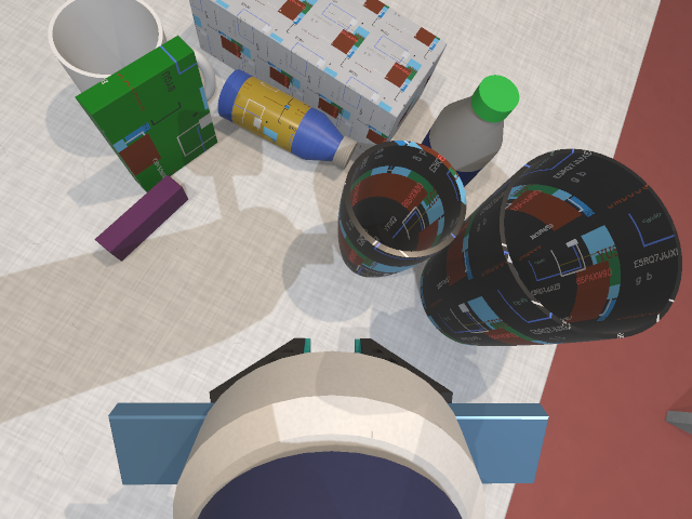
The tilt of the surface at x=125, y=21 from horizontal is 90°.
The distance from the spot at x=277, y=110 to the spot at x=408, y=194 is 0.145 m.
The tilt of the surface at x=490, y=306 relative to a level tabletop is 88°.
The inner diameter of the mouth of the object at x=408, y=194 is 0.080 m.
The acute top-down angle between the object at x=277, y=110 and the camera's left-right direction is 26°.
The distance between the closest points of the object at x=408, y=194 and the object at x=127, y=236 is 0.144 m.
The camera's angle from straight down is 18°.
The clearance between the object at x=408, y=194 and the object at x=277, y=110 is 0.045 m.
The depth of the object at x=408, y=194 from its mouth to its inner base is 0.124 m.
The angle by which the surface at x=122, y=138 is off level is 90°.
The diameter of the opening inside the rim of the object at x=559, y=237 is 0.116 m.
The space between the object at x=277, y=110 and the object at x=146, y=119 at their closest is 0.015 m.
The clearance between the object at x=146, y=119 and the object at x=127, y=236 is 0.012 m.
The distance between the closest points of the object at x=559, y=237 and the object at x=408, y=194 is 0.006 m.
